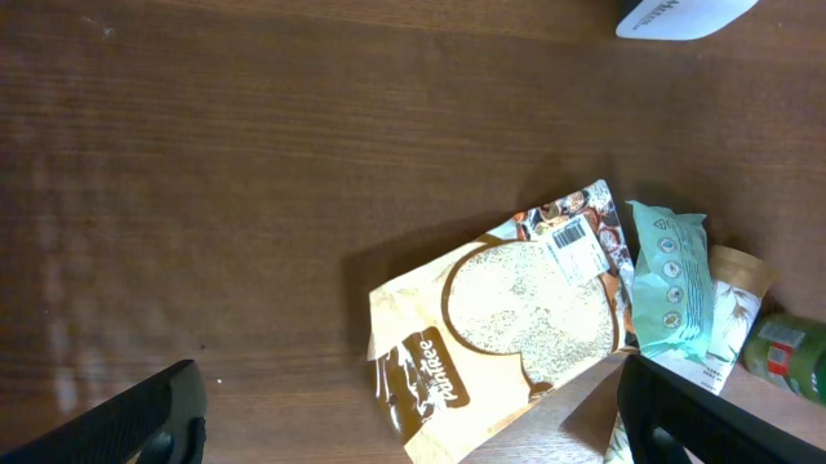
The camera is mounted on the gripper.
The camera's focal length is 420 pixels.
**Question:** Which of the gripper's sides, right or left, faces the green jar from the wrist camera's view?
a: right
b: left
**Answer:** a

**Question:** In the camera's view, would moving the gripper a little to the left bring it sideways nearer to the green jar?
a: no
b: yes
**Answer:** a

